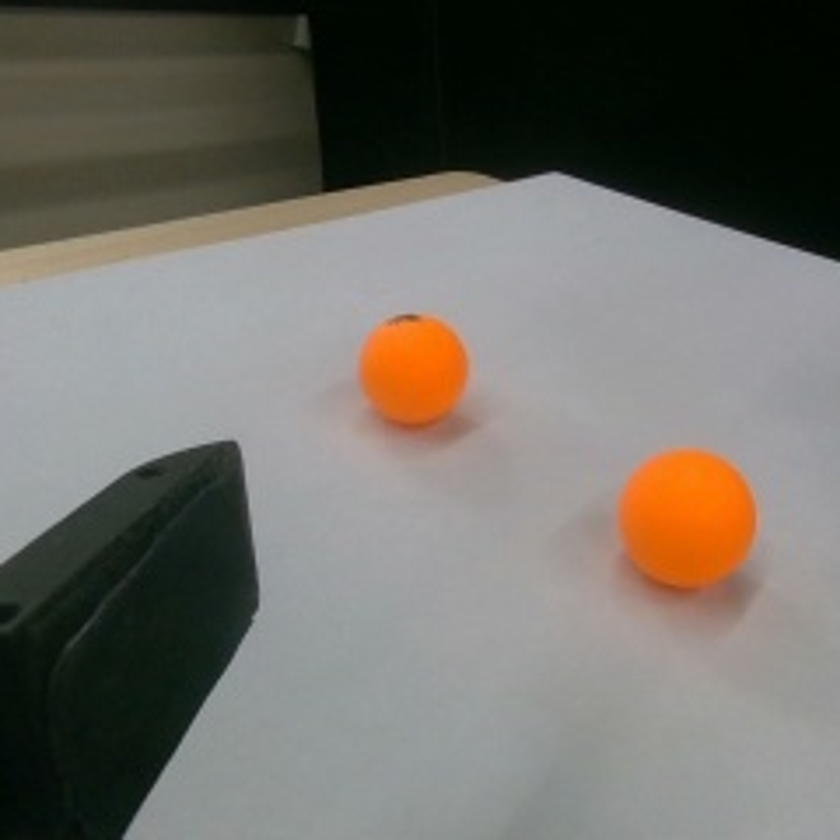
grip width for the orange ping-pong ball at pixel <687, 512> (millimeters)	37
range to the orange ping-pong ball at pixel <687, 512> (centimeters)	21
